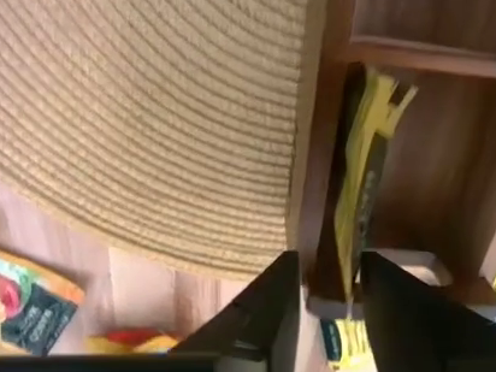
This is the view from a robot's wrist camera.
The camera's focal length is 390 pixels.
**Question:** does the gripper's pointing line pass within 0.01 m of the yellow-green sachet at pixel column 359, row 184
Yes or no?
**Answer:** No.

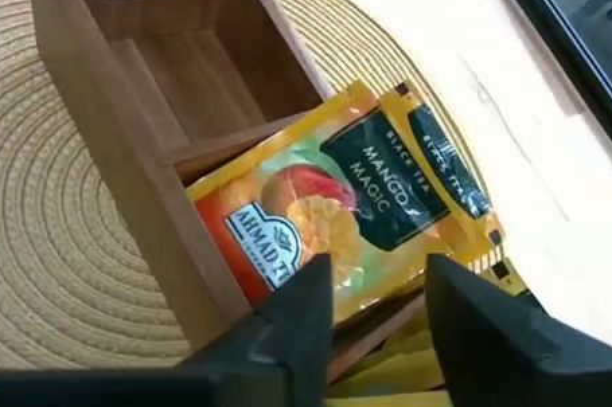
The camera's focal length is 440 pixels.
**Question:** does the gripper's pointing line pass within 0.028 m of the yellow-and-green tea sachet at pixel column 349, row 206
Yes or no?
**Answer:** Yes.

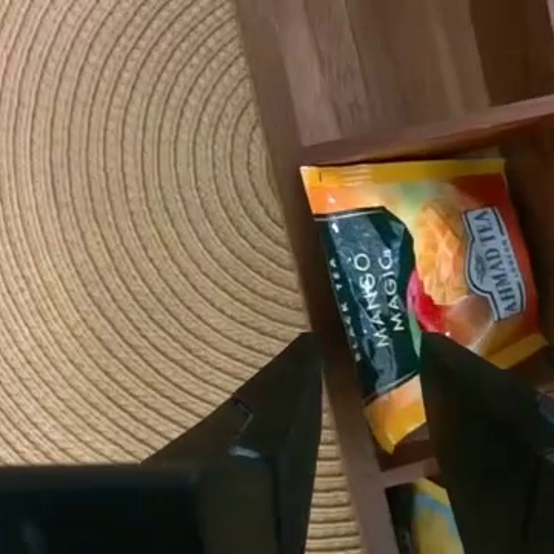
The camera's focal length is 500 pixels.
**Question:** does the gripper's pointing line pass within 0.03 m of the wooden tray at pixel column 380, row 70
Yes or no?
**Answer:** No.

